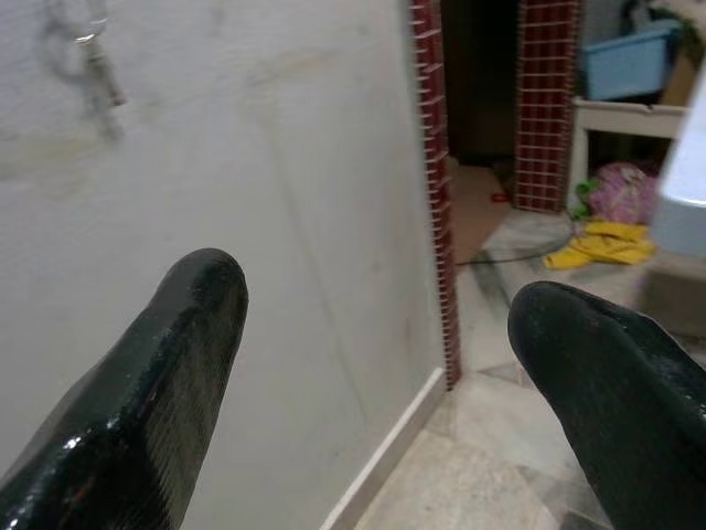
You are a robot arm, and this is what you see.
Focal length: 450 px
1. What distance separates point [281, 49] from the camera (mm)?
About 546 millimetres.
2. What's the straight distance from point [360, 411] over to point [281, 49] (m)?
About 0.638 metres.
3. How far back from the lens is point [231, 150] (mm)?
About 519 millimetres.
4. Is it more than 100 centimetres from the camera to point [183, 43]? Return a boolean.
False
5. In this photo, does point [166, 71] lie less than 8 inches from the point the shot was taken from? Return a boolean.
False
